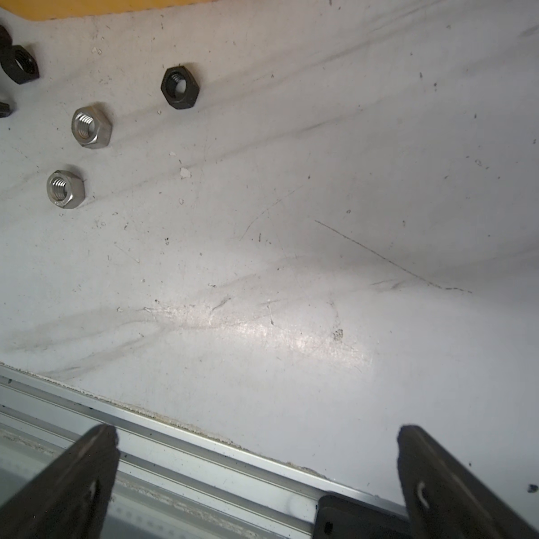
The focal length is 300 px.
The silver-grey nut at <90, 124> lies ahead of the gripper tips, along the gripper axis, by 180 mm.
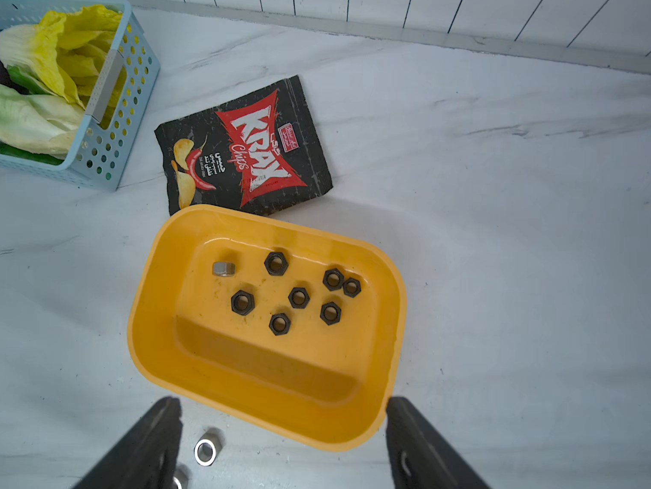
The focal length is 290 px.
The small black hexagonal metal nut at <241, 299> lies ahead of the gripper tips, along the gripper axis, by 206 mm.
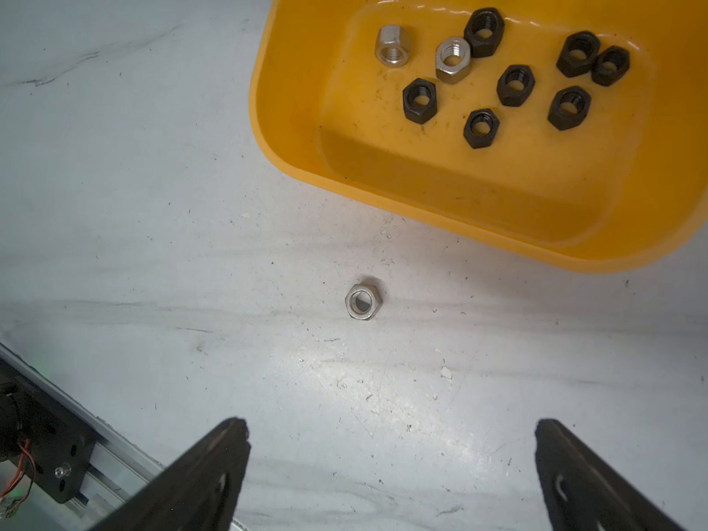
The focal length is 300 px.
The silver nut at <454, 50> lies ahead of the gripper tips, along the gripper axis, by 189 mm.
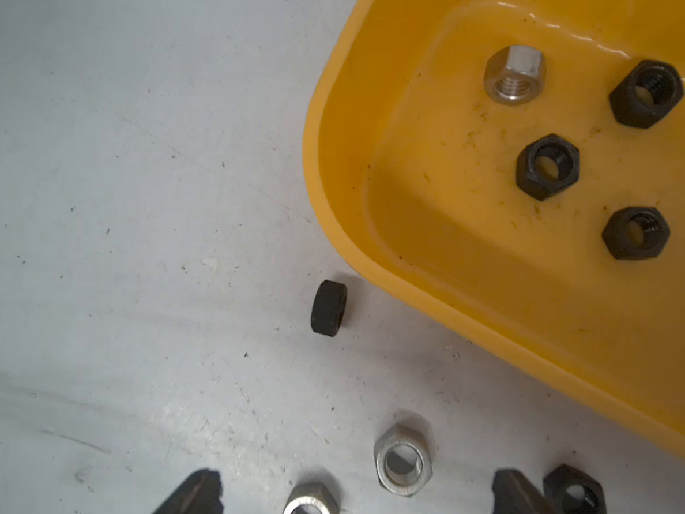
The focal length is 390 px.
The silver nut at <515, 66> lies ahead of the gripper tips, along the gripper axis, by 127 mm.
